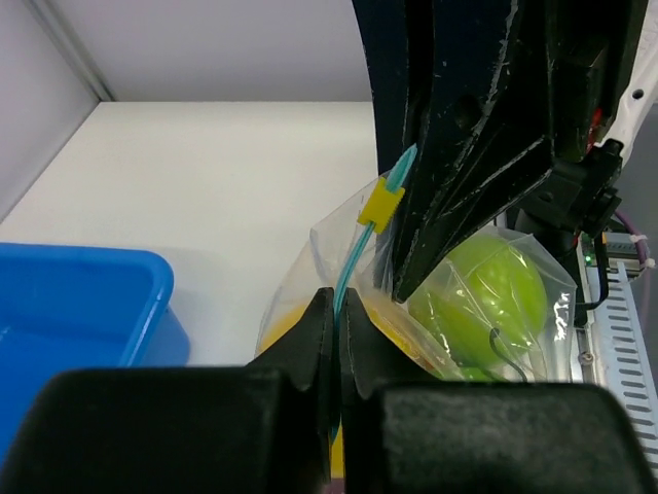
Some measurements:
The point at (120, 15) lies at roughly 25.4 in from the camera.
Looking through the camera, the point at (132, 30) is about 26.1 in away.
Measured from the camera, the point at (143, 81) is 29.3 in away.
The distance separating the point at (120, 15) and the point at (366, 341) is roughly 30.1 in.
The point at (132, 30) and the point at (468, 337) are 28.9 in apart.
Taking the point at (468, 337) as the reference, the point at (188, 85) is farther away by 20.8 in.
